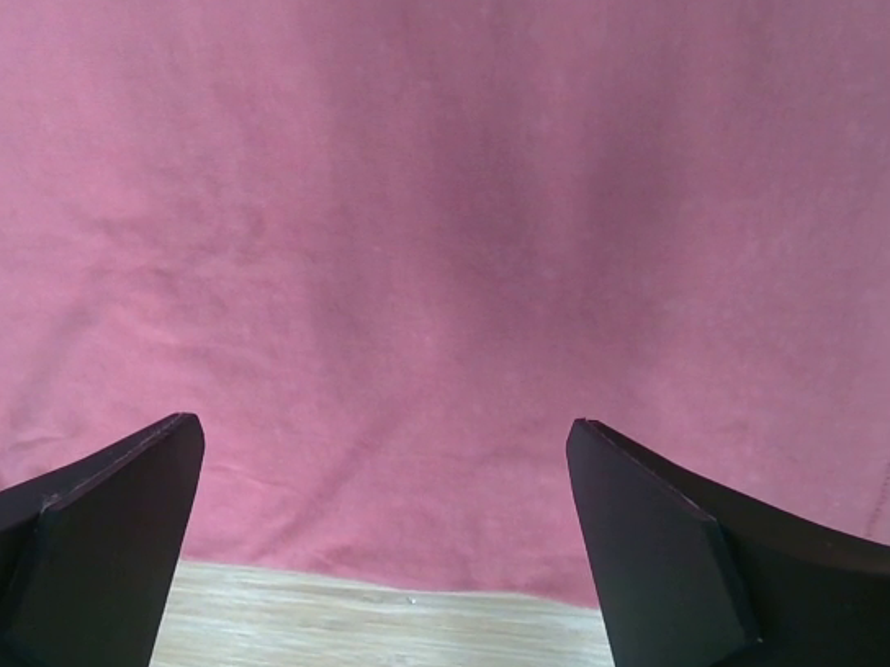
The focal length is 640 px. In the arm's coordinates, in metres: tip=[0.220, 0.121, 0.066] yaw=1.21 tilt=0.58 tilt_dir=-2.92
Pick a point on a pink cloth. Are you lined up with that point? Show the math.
Pink cloth: pixel (395, 219)
Spot straight below the gripper: (445, 346)
Offset right in the image: about -0.016 m
Offset up in the image: about 0.038 m
Image right, in the arm's axes = (cos(yaw), sin(yaw)) = (cos(1.21), sin(1.21)) = (0.353, 0.936)
Image up, in the arm's axes = (-sin(yaw), cos(yaw)) = (-0.936, 0.353)
Move = offset right * image right + offset up * image up = -0.016 * (0.353, 0.936) + 0.038 * (-0.936, 0.353) = (-0.041, -0.002) m
Goal = tip + move = (0.220, 0.121) + (-0.041, -0.002) = (0.179, 0.119) m
Distance to move = sqrt((-0.041)^2 + (-0.002)^2) = 0.041 m
Lined up (within 0.02 m)? 0.041 >= 0.02, so no
